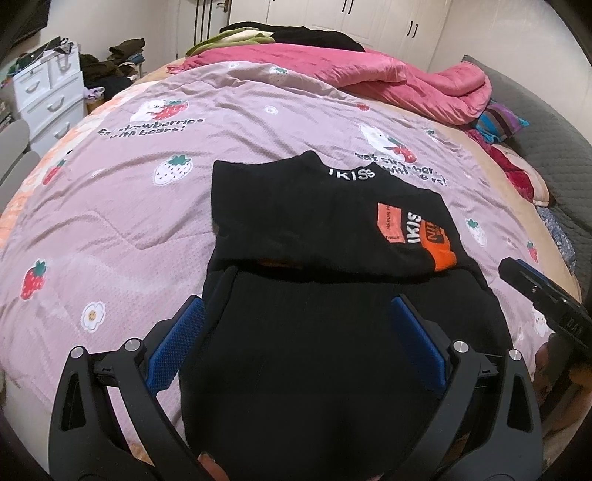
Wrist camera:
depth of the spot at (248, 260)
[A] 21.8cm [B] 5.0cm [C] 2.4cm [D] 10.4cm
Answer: A
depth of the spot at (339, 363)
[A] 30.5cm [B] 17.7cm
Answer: B
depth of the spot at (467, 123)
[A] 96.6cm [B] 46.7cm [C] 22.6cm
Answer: A
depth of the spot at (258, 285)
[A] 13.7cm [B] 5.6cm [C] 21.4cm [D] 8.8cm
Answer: C
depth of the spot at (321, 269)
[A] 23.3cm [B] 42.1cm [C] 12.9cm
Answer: A
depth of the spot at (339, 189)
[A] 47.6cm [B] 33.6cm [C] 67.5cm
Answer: B
